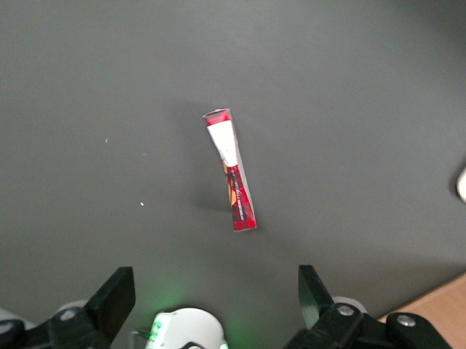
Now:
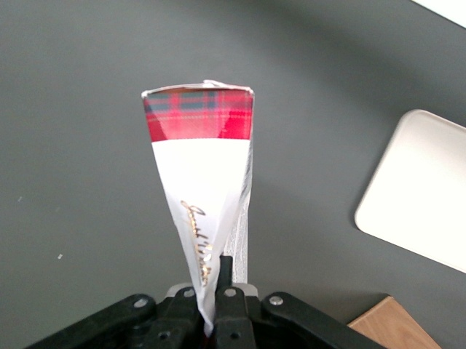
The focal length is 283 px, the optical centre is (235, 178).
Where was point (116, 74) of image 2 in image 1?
[225, 10]
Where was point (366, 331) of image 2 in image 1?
[455, 301]
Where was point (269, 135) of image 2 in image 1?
[381, 91]
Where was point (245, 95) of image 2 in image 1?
moved
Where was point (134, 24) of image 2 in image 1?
out of view
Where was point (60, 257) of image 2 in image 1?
[141, 204]
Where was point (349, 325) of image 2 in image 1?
[431, 294]
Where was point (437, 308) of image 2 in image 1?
out of view
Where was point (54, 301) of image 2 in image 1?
[132, 248]
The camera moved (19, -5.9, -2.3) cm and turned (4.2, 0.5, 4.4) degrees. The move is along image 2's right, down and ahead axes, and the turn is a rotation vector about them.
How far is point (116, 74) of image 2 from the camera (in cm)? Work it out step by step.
In image 1: (225, 10)
Lens distortion: small
With the camera's turn undone = (225, 10) rotated by (-4.2, -0.5, -4.4) degrees = (211, 38)
Parallax in x = 211 − 116 = 95 px
Pixels from centre = 211 − 235 = -24 px
Depth = (focal length × move right − pixels from centre × move ahead) / parallax = (283 × 19 − (-24) × (-2.3)) / 95 = (5377 − 55.2) / 95 = 5321.8 / 95 = 56.0 cm
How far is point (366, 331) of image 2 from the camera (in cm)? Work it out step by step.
In image 1: (455, 301)
Lens distortion: small
With the camera's turn undone = (455, 301) rotated by (-4.2, -0.5, -4.4) degrees = (468, 308)
Parallax in x = 468 − 366 = 102 px
Pixels from centre = 468 − 235 = 233 px
Depth = (focal length × move right − pixels from centre × move ahead) / parallax = (283 × 19 − 233 × (-2.3)) / 102 = (5377 − (-535.9)) / 102 = 5912.9 / 102 = 58.0 cm
